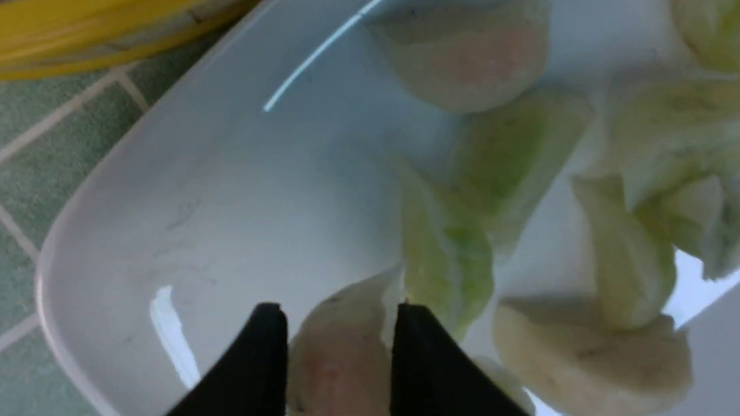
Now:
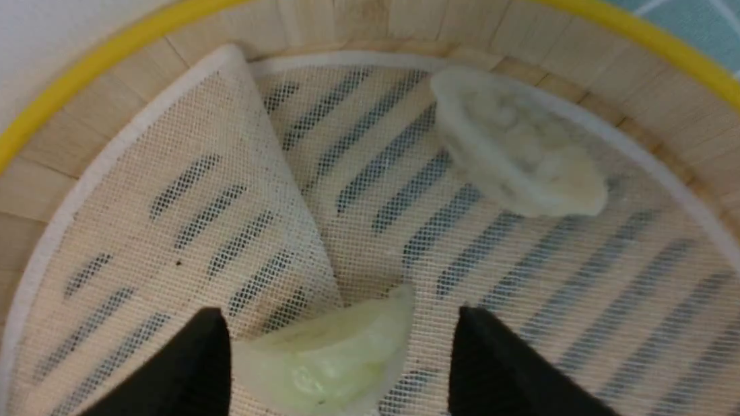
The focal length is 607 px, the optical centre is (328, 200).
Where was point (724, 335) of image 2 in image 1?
out of view
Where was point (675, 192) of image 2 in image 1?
out of view
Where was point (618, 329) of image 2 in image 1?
out of view
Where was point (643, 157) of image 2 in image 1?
out of view
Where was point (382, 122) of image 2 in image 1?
out of view
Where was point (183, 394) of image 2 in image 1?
on the gripper
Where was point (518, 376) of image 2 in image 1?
on the gripper
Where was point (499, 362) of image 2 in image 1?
on the gripper
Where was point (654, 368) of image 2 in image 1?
out of view
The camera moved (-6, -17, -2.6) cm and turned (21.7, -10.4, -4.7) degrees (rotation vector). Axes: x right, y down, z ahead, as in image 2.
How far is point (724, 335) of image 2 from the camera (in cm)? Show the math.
Same point in image 1: out of view, so can't triangulate
Depth ≈ 17.6 cm
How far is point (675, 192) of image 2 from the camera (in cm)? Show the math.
Same point in image 1: out of view, so can't triangulate
Depth ≈ 18.4 cm
